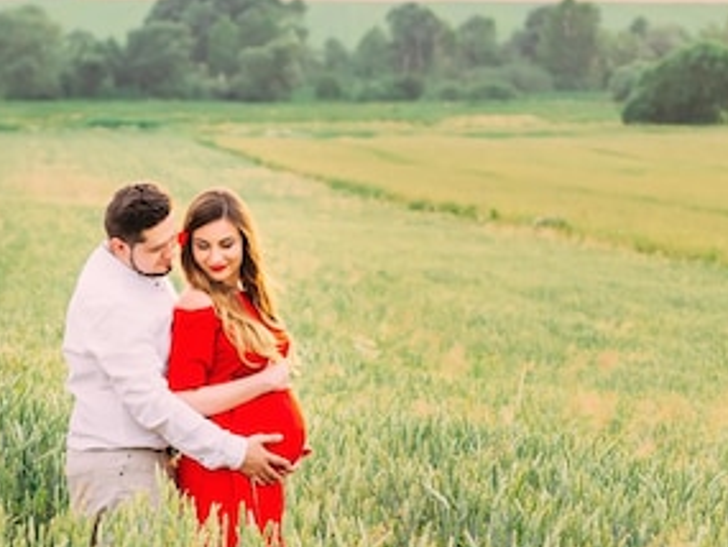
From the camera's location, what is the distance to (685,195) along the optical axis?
5493cm

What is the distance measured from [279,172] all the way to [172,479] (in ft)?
211

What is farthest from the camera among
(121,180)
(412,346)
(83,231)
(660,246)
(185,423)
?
(121,180)

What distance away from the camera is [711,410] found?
14.6 meters

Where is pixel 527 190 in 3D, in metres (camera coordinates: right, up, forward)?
(6.35, 3.22, 56.68)

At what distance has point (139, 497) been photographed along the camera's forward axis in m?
4.77

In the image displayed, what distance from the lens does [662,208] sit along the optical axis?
166 feet

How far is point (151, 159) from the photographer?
73357 millimetres

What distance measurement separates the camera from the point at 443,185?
59.1m

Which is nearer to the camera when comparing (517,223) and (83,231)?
(83,231)

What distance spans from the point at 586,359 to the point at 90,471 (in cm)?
1395

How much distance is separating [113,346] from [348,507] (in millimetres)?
1159

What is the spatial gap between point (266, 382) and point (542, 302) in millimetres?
20948

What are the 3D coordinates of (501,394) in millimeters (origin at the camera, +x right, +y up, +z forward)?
(1292, -1140, 13605)

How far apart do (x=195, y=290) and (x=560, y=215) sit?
4229 cm

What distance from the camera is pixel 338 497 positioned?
5716mm

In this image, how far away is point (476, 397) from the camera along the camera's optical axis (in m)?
13.2

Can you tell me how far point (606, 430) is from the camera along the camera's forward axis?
456 inches

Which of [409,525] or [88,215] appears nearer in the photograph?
[409,525]

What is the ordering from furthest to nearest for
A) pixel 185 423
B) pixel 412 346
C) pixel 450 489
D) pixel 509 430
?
pixel 412 346, pixel 509 430, pixel 450 489, pixel 185 423

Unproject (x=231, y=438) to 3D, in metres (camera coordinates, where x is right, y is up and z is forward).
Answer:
(-0.47, -0.58, 5.10)

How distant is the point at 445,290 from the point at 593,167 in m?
45.2

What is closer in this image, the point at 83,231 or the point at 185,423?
the point at 185,423
